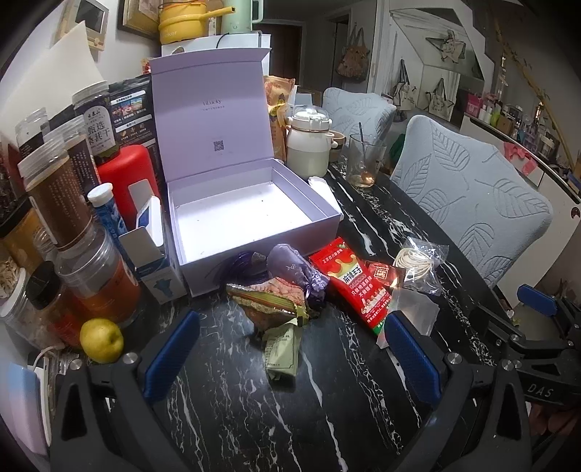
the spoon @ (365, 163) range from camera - 44.1cm
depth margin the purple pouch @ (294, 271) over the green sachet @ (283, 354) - 6.4cm
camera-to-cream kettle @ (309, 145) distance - 41.6cm
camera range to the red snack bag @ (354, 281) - 25.5cm
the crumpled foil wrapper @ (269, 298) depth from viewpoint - 18.9cm
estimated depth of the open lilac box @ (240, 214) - 37.9cm
